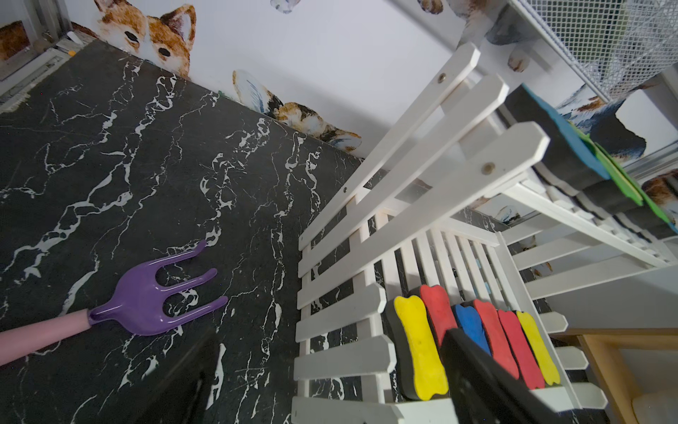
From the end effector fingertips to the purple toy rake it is 235 millimeters.
